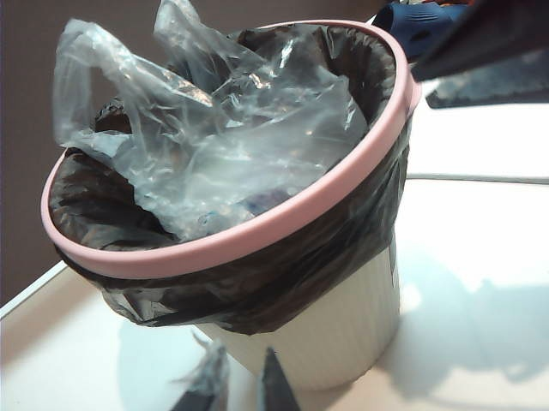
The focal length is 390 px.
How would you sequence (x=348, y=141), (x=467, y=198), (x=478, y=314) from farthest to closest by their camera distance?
1. (x=467, y=198)
2. (x=478, y=314)
3. (x=348, y=141)

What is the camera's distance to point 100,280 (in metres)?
0.201

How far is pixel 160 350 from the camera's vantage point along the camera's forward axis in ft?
1.517

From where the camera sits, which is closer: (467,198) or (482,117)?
(467,198)

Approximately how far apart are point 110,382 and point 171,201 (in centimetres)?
34.4

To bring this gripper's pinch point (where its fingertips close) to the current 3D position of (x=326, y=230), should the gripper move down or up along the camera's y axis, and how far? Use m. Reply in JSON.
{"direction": "up", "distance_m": 0.026}

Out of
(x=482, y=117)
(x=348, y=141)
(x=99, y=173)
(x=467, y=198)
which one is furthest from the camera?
(x=482, y=117)

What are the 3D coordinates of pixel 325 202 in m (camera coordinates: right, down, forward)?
(0.020, -0.002, 0.177)

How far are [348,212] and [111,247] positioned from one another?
0.401ft

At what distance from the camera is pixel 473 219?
1.482 ft

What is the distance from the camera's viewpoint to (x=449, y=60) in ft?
0.593

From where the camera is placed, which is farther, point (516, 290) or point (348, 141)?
point (516, 290)

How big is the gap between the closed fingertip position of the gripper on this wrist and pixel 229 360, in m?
0.357

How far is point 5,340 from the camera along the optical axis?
0.555 m

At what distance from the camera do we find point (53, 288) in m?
0.599

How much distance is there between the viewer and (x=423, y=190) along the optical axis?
50.5 centimetres

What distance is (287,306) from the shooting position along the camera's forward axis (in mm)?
212

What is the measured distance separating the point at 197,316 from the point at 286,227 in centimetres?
8.2

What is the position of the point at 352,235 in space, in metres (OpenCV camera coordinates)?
(0.038, 0.015, 0.208)

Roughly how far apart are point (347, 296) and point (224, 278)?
3.88 inches

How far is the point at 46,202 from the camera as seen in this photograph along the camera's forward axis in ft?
0.808

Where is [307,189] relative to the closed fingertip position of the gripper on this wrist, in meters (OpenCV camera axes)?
(0.021, -0.046, 0.081)

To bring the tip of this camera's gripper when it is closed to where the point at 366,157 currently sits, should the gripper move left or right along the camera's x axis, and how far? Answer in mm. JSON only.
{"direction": "right", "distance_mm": 49}

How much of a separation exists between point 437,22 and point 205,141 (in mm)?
641

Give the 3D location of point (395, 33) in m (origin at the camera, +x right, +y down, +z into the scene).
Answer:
(0.197, -0.302, 0.682)

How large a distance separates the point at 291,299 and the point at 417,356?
8.66 inches

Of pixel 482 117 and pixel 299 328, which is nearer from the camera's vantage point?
pixel 299 328
